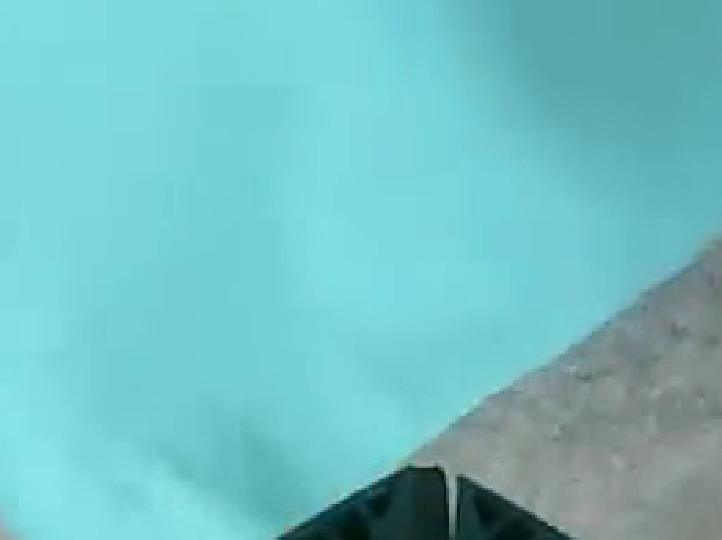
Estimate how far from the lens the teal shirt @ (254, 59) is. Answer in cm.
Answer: I'd say 20.4 cm.
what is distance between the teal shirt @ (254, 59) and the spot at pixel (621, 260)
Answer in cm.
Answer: Close to 6.7 cm.
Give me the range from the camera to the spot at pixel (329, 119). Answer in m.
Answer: Depth: 0.204 m.
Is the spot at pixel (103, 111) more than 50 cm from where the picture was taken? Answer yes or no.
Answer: No.
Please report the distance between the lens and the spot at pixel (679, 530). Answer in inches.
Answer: 8.4 in.
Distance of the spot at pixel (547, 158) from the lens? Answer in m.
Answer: The spot at pixel (547, 158) sits about 0.197 m away.
